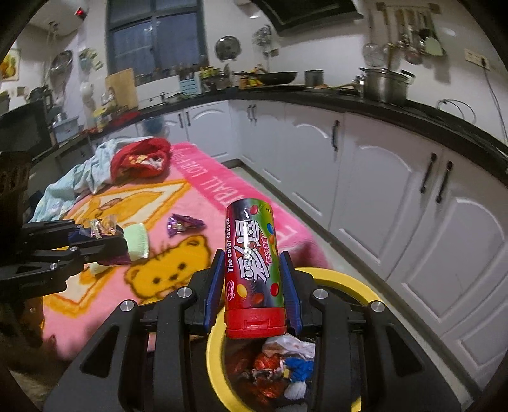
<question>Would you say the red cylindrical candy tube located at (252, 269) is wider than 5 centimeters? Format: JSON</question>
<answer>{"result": false}</answer>
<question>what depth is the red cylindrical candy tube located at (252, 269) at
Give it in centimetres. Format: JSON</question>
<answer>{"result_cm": 10.2}</answer>
